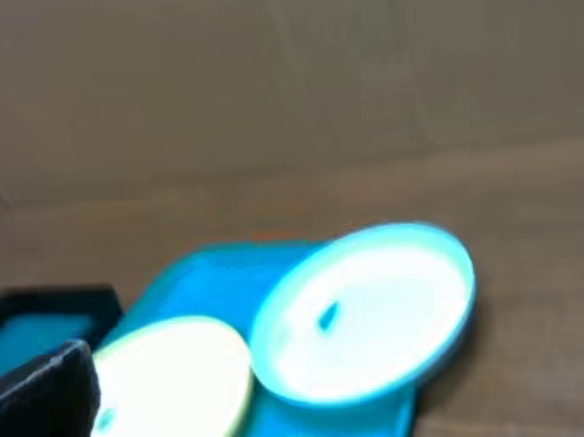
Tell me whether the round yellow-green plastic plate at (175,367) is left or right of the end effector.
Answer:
Left, as far as I can tell.
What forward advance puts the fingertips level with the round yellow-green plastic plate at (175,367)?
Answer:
Around 0.274 metres forward.
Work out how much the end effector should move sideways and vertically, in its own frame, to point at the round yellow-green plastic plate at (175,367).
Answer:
Shift 0.152 metres left and 0.268 metres down.
